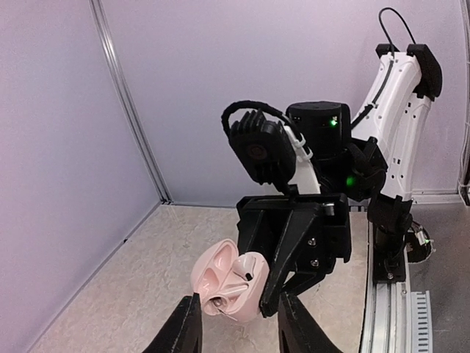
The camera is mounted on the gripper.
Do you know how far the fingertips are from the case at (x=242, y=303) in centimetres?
Approximately 5.0cm

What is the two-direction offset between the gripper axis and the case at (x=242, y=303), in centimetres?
Right by 0.3cm; down by 4.0cm

